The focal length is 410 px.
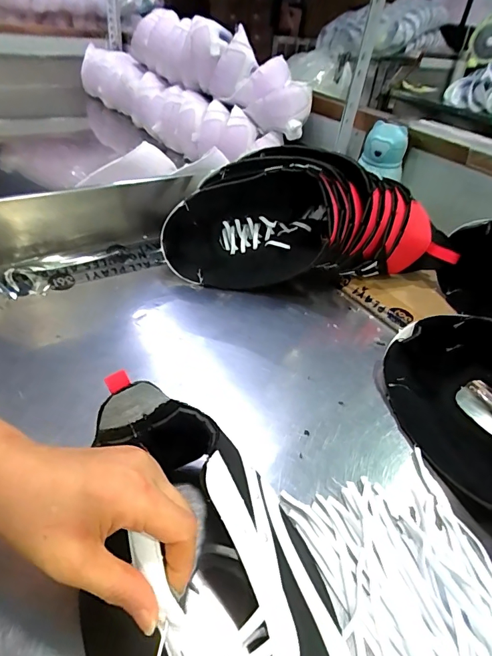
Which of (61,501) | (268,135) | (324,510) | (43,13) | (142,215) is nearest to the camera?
(61,501)

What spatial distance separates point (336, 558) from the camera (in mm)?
308

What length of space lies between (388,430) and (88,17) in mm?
1837

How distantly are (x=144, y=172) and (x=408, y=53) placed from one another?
2337 millimetres

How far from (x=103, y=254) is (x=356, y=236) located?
0.371 m

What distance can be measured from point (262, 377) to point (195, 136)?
2.048ft

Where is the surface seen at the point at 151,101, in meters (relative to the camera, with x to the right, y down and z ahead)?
(-0.241, -0.579, 1.041)

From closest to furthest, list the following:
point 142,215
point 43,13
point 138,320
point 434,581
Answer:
point 434,581, point 138,320, point 142,215, point 43,13

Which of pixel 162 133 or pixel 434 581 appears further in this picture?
pixel 162 133

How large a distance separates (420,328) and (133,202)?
1.598ft

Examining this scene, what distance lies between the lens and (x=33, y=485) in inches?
8.46

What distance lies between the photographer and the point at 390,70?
7.530ft

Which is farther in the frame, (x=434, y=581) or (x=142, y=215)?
(x=142, y=215)

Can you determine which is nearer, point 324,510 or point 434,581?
point 434,581

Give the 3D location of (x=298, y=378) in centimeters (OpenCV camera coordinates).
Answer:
(5.9, 5.7, 45.8)

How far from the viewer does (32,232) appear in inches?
21.70

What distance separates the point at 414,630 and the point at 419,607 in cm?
1.5

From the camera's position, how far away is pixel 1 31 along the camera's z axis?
1.504m

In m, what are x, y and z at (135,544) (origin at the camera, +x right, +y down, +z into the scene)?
(-0.064, 0.126, 0.237)

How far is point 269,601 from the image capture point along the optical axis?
0.769 ft

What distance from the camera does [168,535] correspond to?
0.222 meters

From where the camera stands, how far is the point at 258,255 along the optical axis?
2.035 ft

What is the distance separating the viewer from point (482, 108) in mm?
1985
